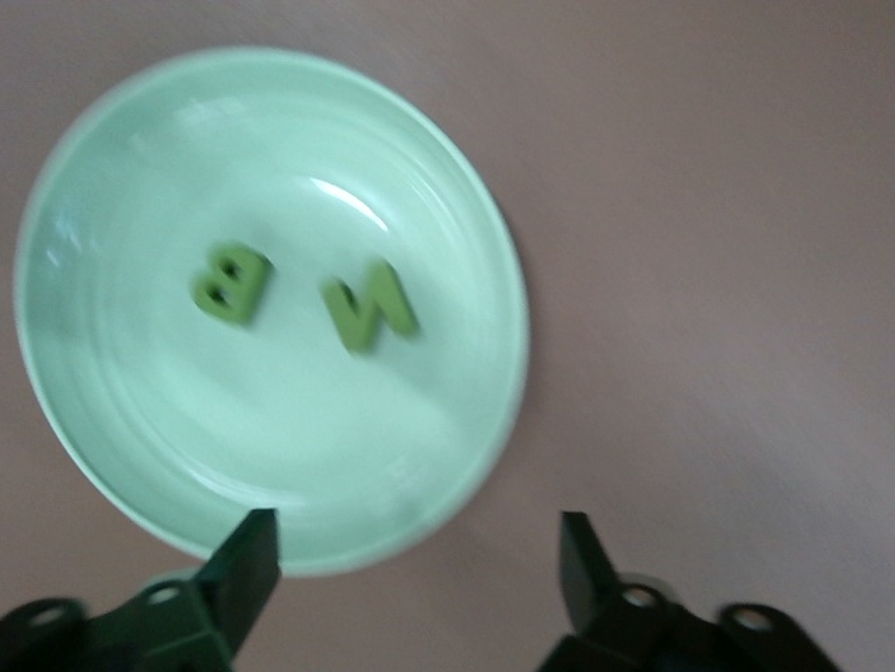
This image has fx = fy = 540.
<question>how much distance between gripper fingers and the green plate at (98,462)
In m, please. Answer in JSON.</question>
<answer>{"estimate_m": 0.151}</answer>
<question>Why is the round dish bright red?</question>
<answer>The round dish isn't red; it's a pale mint green.</answer>
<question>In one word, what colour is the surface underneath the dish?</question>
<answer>Brown</answer>
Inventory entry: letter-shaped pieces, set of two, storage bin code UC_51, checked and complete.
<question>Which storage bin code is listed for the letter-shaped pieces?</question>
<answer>The listed storage bin code is UC_51.</answer>
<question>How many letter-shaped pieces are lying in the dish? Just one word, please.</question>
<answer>Two</answer>
